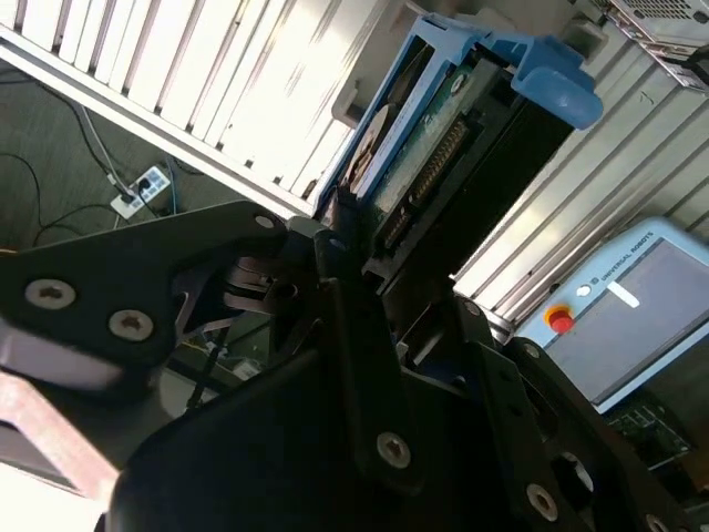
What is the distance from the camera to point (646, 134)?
1.659ft

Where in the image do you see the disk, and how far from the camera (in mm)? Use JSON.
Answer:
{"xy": [443, 123], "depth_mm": 120}

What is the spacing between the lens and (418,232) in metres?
0.12

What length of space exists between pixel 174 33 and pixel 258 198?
20.5cm

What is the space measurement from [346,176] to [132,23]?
0.42 m

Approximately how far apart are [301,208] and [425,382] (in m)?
0.50

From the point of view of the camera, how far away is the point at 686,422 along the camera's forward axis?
193.4 cm

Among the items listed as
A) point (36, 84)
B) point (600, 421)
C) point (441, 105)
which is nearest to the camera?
point (600, 421)

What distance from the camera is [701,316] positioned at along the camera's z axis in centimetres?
59.3

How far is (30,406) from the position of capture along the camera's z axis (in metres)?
0.06

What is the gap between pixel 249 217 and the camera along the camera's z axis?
109 millimetres

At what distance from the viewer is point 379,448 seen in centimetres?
6.4

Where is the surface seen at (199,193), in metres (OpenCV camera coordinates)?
(-0.514, -0.238, 1.479)

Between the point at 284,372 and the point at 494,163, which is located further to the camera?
the point at 494,163

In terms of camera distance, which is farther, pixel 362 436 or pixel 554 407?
pixel 554 407

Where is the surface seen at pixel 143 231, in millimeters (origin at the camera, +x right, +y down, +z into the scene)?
(-42, -7, 88)

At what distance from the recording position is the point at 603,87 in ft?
1.58

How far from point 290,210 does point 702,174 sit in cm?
51.0
